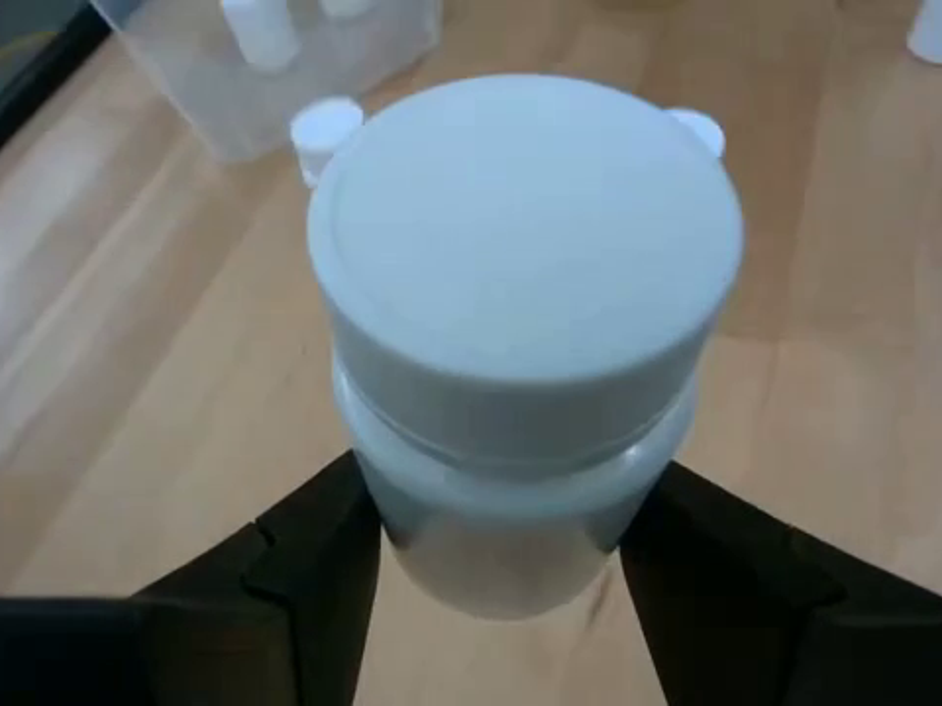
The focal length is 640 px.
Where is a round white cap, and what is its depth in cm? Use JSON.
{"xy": [526, 224], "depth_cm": 5.9}
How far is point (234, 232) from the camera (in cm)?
37.8
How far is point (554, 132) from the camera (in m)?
0.065
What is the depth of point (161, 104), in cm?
46.3
